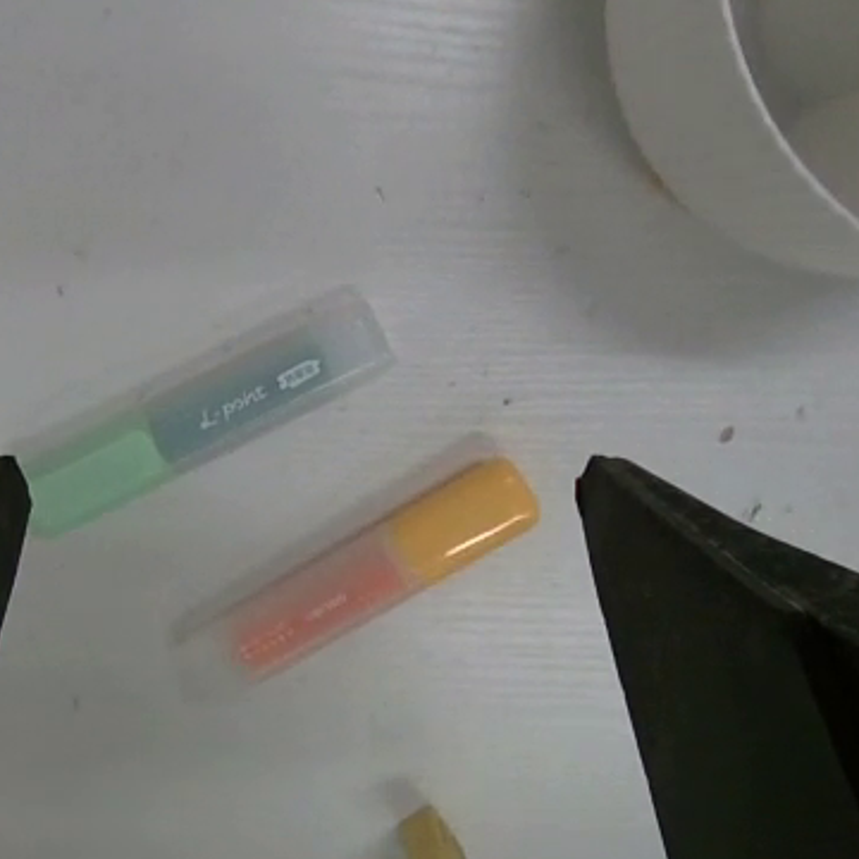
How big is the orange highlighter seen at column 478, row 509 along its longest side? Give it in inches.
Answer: 4.6
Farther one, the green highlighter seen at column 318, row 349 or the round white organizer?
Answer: green highlighter
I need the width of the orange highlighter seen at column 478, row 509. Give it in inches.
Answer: 0.9
